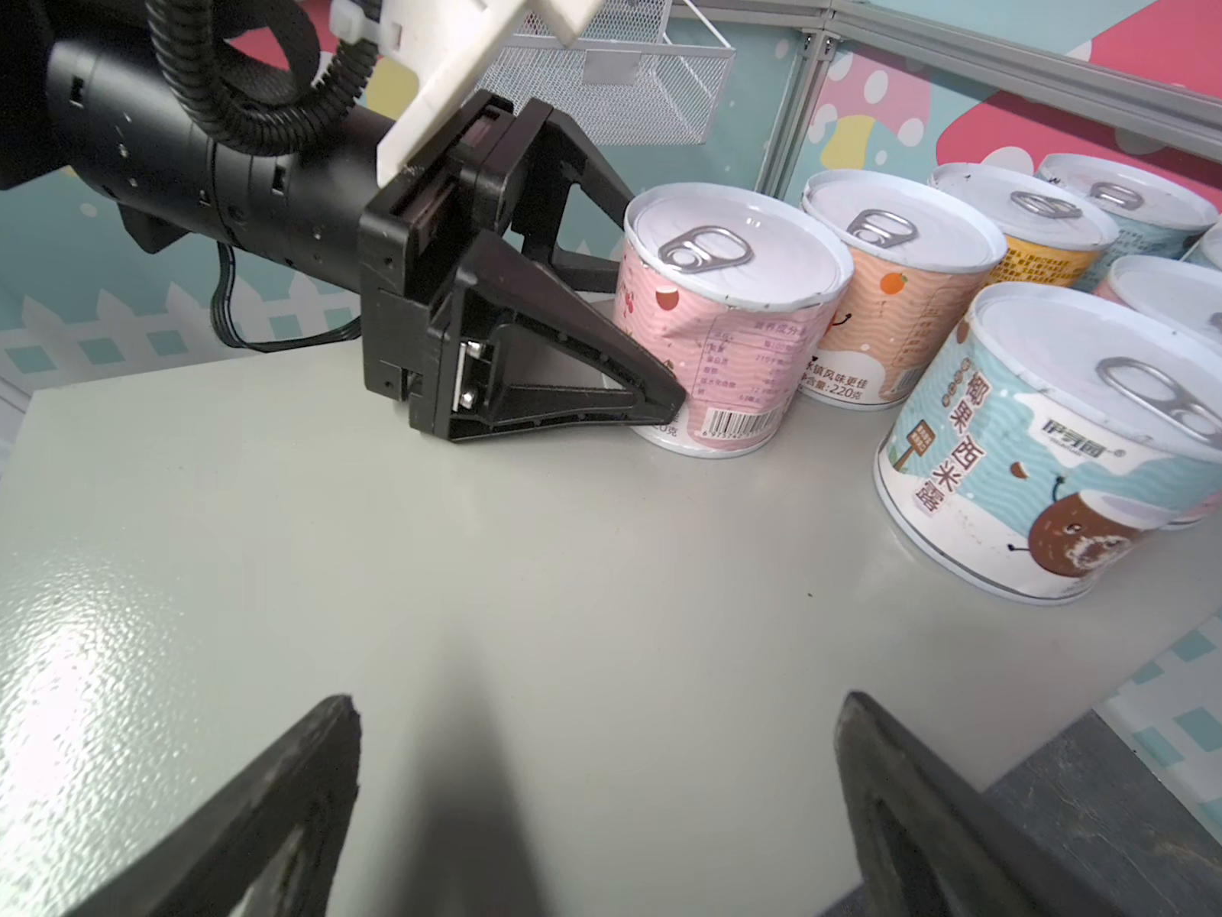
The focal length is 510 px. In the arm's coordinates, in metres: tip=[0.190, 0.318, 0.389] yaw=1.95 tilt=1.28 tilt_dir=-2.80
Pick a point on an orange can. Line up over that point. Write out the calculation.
Orange can: pixel (900, 262)
Where the gripper would land: (573, 783)
Error right in the image ≈ 0.102 m
Error up in the image ≈ 0.128 m
Image right, in the arm's axes = (cos(yaw), sin(yaw)) = (cos(1.95), sin(1.95)) = (-0.370, 0.929)
Image up, in the arm's axes = (-sin(yaw), cos(yaw)) = (-0.929, -0.370)
Move = error right × image right + error up × image up = 0.102 × (-0.370, 0.929) + 0.128 × (-0.929, -0.370) = (-0.157, 0.047) m
Goal = tip + move = (0.190, 0.318) + (-0.157, 0.047) = (0.033, 0.365) m
Length of the move = √((-0.157)² + 0.047²) = 0.164 m
Lined up before the move (within 0.02 m)? 0.164 ≥ 0.02, so no
